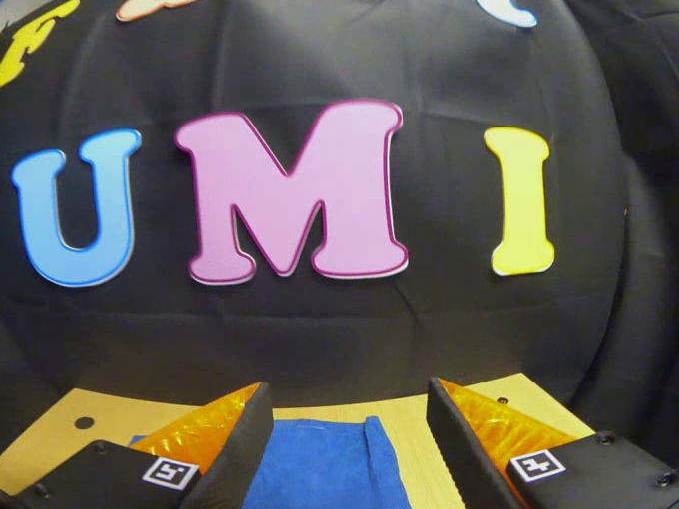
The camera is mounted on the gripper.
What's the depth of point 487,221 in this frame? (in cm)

approx. 50.6 centimeters

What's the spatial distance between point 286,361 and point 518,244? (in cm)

approx. 49.4 centimeters

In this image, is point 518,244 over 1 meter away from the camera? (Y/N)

N

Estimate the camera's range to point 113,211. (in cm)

approx. 44.4 centimeters

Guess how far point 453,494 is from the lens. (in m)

approx. 0.313 meters

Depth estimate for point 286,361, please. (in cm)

approx. 55.7 centimeters

